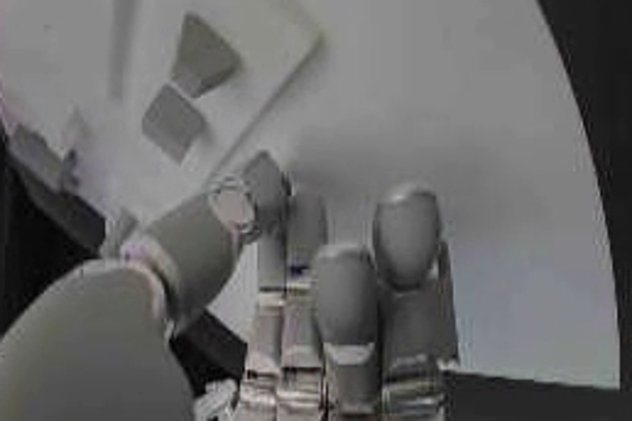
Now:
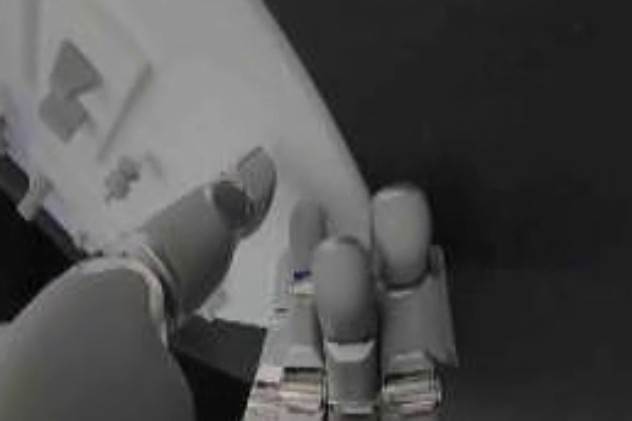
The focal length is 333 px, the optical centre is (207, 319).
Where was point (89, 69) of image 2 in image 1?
[227, 51]
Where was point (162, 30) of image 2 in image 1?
out of view
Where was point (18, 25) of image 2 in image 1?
[109, 14]
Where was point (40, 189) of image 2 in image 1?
[121, 231]
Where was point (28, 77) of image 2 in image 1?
[115, 89]
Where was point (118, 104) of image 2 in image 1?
[261, 99]
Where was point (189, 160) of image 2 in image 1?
[351, 170]
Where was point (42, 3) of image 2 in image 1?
out of view
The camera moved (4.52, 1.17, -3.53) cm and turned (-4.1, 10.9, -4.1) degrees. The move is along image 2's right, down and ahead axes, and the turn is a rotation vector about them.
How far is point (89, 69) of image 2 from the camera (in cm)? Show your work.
Match in image 1: (227, 51)
Lens distortion: too large to triangulate
Depth ≈ 12.5 cm
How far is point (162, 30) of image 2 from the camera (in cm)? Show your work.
Match in image 1: out of view, so can't triangulate
Depth ≈ 10.3 cm
